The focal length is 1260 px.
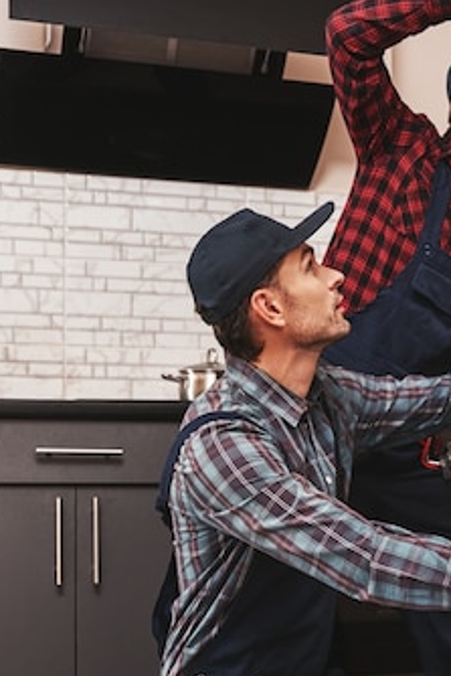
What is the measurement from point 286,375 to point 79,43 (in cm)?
149

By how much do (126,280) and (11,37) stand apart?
682mm

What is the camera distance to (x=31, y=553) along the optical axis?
2.83 m

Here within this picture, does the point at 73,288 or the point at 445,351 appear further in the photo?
the point at 73,288

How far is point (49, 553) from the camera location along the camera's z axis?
2.84 meters

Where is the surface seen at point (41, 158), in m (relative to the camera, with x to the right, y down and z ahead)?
(-0.48, -0.46, 3.35)

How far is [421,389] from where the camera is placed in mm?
2154

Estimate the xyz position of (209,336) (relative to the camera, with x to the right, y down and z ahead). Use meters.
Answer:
(-0.04, 0.00, 3.45)

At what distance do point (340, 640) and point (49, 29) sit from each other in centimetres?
167

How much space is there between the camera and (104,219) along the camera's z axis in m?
3.41

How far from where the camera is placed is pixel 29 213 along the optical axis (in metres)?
3.36

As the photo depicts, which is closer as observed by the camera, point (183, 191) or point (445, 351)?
point (445, 351)

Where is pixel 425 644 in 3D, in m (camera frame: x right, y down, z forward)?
(0.39, 0.59, 2.39)

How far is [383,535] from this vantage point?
66.7 inches

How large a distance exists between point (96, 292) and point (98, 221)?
0.19m

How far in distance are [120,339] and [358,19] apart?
140 centimetres

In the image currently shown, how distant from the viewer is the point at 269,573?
6.25 ft

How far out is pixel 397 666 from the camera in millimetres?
3013

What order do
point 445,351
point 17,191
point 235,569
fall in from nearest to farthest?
point 235,569 < point 445,351 < point 17,191

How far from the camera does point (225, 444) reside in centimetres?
179

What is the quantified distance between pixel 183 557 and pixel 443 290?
697 mm

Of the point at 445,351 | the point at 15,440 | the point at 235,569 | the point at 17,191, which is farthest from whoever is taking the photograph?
the point at 17,191

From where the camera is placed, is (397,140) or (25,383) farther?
(25,383)
